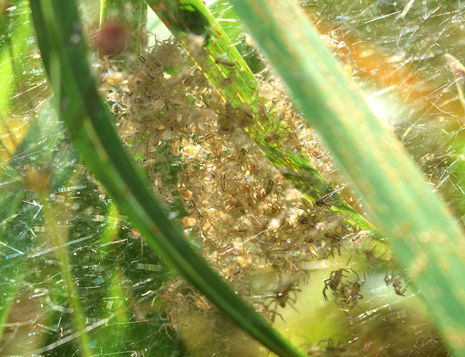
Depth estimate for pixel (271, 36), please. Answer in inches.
1 inch.
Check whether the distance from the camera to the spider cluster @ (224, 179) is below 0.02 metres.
No.
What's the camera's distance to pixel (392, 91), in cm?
5 centimetres.
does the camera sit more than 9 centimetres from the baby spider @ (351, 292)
No.
